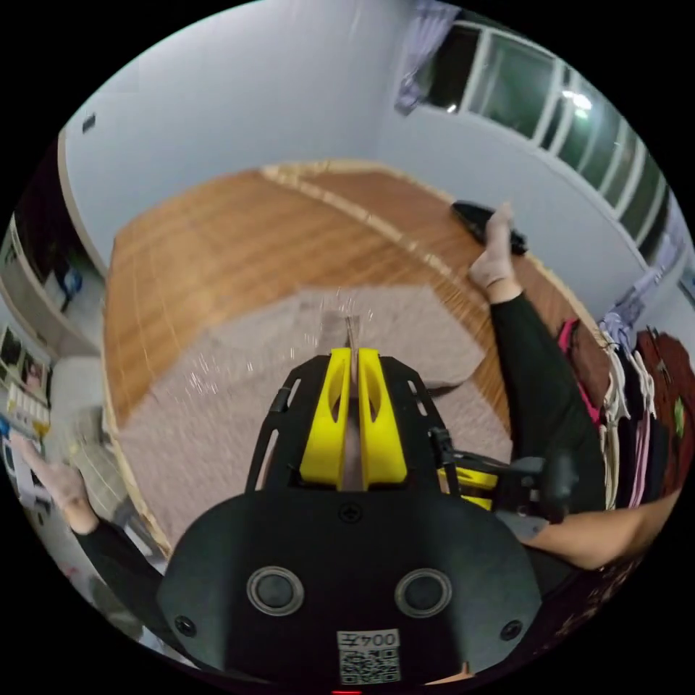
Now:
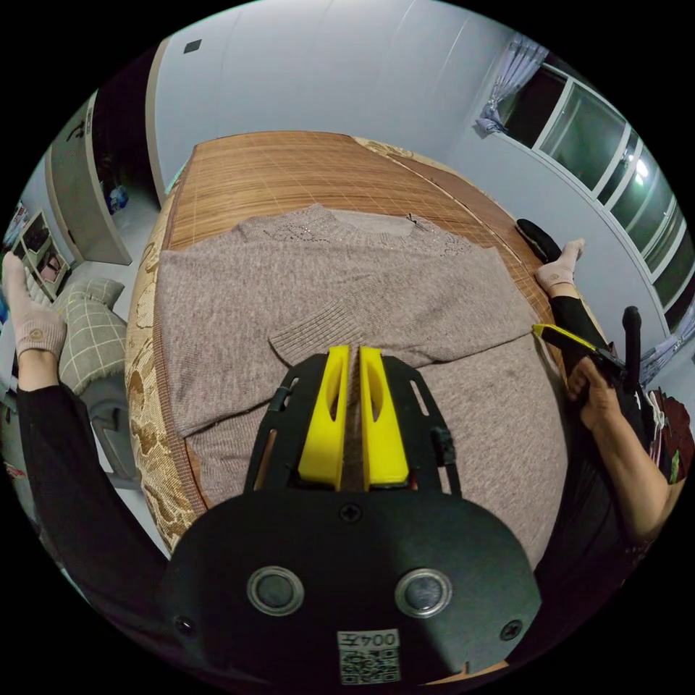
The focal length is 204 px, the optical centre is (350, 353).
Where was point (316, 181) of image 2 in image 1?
[209, 280]
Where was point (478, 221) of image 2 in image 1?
[394, 238]
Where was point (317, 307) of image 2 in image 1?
[219, 457]
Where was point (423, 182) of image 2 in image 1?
[330, 212]
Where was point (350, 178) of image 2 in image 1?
[244, 255]
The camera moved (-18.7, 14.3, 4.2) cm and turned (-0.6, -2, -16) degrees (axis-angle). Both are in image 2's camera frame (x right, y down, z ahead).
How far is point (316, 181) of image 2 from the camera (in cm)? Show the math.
Match in image 1: (209, 280)
Lens distortion: too large to triangulate
Depth ≈ 38.5 cm
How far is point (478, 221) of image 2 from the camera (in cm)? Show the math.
Match in image 1: (394, 238)
Lens distortion: too large to triangulate
Depth ≈ 54.8 cm
